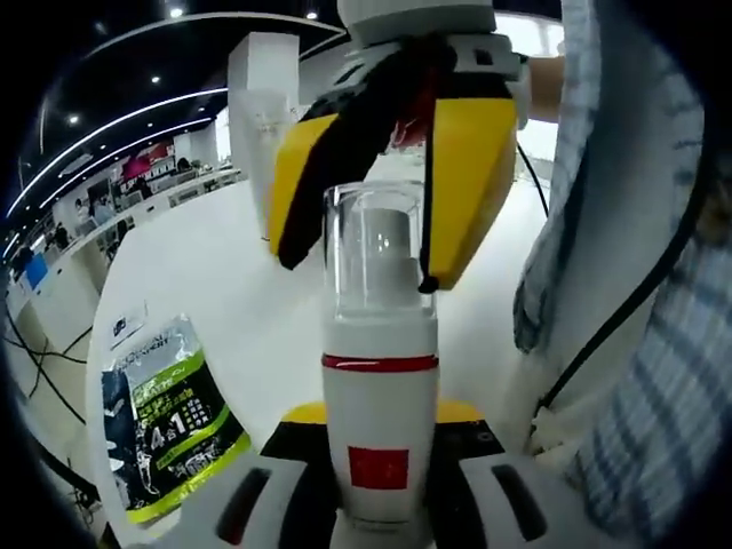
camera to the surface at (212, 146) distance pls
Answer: 3.565 m
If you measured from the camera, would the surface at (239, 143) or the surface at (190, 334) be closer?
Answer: The surface at (190, 334)
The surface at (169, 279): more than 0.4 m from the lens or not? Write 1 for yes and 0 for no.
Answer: 0
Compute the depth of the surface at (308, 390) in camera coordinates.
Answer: 0.126 m
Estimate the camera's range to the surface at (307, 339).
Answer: 0.159 m
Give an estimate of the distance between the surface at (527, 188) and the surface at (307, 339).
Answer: 1.049 m
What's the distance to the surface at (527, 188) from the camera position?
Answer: 0.809 m
